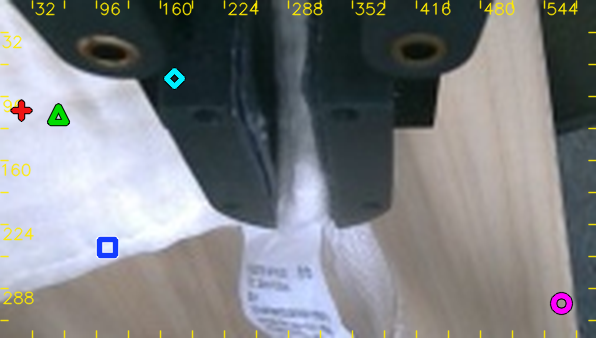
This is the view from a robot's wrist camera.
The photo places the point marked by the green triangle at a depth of 0.14 m.
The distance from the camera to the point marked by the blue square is 0.16 m.
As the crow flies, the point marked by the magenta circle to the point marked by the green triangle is 0.14 m.
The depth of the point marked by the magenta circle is 0.19 m.
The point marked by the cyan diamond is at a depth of 0.08 m.
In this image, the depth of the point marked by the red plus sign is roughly 0.14 m.
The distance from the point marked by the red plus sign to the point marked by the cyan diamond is 0.07 m.
